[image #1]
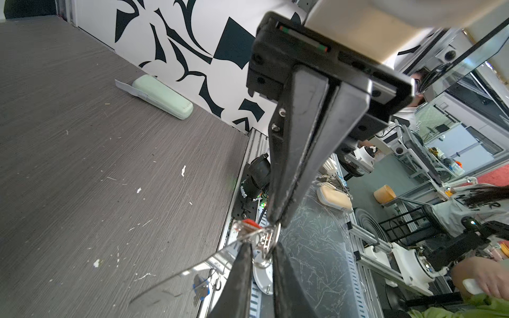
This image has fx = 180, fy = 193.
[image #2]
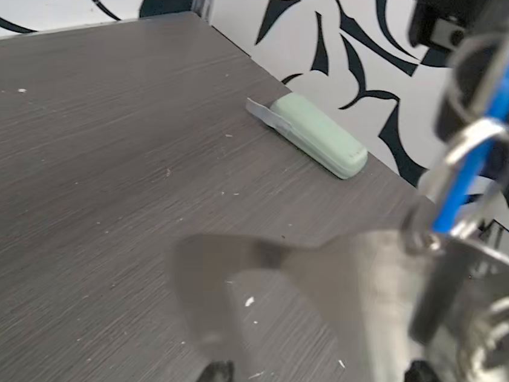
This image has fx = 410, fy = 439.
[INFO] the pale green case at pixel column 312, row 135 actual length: 18cm
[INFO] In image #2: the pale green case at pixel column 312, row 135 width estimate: 7cm
